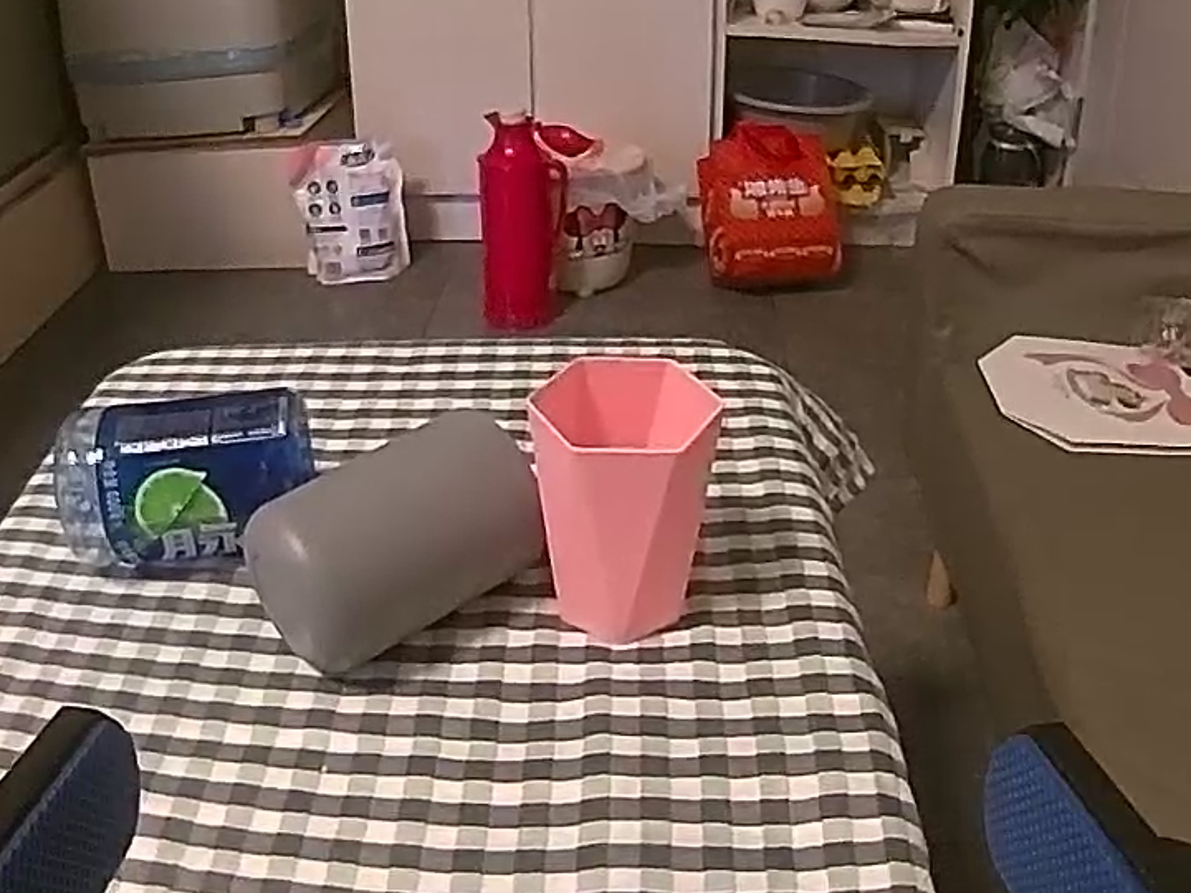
In top-left-origin pixel coordinates, is the y of the blue bottle near x=157, y=483 minus the y of the red bottle near x=516, y=177 negative or positive?
Positive
If the photo were rotated 180 degrees, would the red bottle near x=516, y=177 be to the left or right of the blue bottle near x=157, y=483?
Left
Which of the red bottle near x=516, y=177 or the blue bottle near x=157, y=483 leaves more empty space between itself and the top of the image?
The blue bottle
Does a rightward nudge carry the blue bottle near x=157, y=483 toward the centre or away from the centre of the image?
Toward the centre
In a camera frame with z pointing forward, is the z-offset from the pink hexagonal cup to the red bottle near x=516, y=177 positive or negative?
Positive
Would the blue bottle near x=157, y=483 need a longer hook than the red bottle near x=516, y=177 to pull it in to the camera?
No
